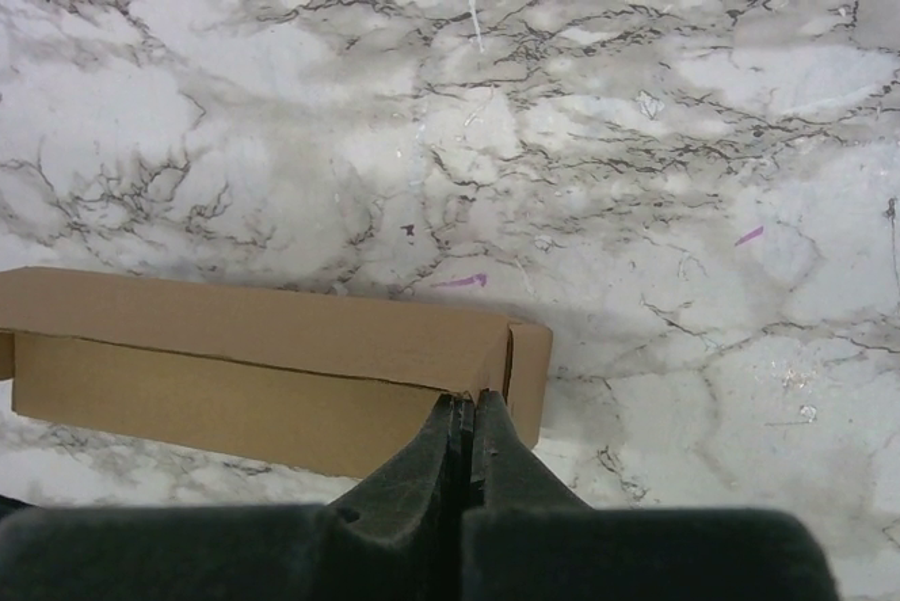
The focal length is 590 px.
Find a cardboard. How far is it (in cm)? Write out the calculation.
Position in the image: (172, 390)
Edges: (222, 453), (238, 288)
Size in pixels = sqrt((238 - 222)^2 + (453 - 288)^2) = 166 px
Physical size: about 5.5 cm
Distance = focal length * physical size / size in pixels = 590 * 5.5 / 166 = 19.5 cm
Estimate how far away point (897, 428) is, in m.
0.23
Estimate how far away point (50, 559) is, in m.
0.03
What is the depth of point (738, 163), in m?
0.23
